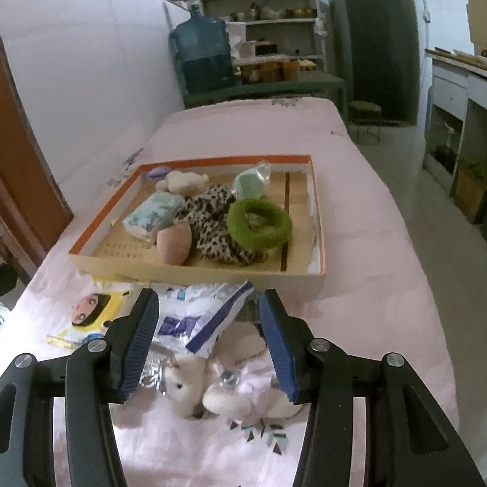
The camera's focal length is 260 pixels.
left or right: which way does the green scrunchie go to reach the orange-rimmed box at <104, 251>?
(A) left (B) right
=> (A)
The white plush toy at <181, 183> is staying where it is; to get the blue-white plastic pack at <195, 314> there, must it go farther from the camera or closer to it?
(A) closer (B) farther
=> (B)
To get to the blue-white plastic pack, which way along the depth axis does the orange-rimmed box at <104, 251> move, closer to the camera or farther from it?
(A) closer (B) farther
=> (A)
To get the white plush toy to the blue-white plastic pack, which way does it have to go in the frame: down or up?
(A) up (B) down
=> (B)
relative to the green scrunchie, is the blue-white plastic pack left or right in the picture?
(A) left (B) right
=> (A)
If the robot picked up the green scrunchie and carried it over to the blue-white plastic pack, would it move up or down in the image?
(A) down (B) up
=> (A)
